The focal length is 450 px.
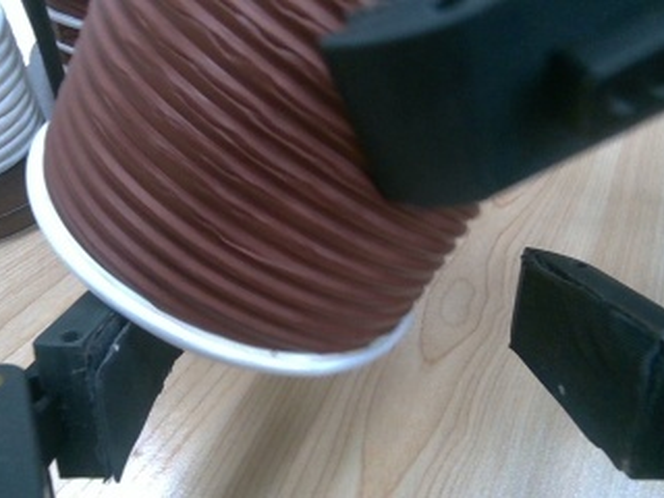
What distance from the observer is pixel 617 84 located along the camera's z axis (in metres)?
0.042

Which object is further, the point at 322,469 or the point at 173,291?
the point at 322,469

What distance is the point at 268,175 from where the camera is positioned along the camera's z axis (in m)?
0.054

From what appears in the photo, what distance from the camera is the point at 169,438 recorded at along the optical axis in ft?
0.441

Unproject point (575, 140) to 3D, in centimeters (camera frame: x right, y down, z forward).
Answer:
(2.6, -1.2, 5.0)

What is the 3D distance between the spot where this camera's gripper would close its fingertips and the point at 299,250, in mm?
56

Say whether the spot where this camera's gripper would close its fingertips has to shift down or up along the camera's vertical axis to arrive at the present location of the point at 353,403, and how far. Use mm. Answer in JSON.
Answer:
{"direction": "down", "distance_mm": 44}

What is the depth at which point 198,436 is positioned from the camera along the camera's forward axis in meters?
0.136

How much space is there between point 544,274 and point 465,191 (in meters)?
0.043

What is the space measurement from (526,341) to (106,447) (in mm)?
79

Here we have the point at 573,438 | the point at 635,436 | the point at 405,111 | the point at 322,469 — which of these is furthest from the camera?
the point at 573,438

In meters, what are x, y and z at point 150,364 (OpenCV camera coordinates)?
(-0.034, 0.022, 0.082)

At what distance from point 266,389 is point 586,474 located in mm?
107

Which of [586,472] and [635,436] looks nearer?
[635,436]

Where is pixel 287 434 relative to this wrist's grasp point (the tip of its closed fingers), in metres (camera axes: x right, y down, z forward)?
(-0.015, 0.051, 0.028)

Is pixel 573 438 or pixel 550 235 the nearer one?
pixel 573 438

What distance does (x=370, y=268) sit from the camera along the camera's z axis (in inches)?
2.52

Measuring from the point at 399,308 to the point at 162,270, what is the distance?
0.038m

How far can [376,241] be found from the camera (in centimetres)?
6.2

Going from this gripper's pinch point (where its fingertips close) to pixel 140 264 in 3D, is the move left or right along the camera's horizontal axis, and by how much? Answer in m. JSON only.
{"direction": "left", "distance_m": 0.027}

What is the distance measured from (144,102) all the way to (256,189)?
0.017 meters

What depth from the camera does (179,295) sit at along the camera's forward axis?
60mm

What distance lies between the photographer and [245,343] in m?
0.065

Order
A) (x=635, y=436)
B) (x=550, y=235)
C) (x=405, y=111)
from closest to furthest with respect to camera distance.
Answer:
(x=405, y=111) → (x=635, y=436) → (x=550, y=235)

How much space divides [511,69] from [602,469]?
15.9 centimetres

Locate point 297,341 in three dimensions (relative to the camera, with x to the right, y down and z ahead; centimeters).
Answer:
(-0.5, 1.4, 6.7)

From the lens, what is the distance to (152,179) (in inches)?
2.18
